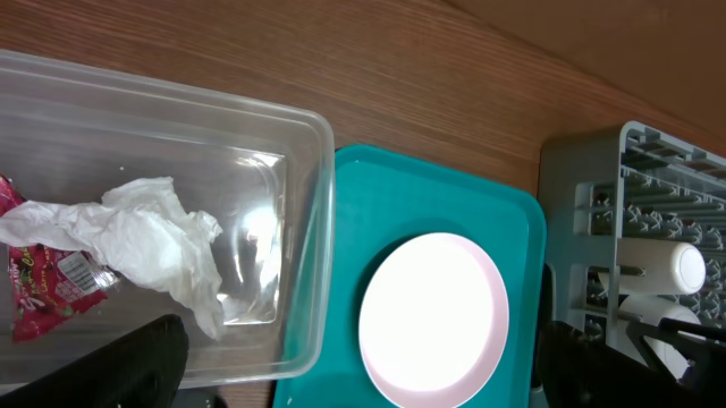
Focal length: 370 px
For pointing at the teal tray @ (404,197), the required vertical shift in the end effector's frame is down.
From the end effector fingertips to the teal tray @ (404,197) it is 316 millimeters.
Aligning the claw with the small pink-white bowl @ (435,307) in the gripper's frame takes 78 millimeters to the right and 209 millimeters down.
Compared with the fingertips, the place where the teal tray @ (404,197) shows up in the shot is higher.
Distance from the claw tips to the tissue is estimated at 227 millimeters.
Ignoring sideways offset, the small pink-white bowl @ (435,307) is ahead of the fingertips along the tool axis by 246 millimeters.
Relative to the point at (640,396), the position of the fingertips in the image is higher.
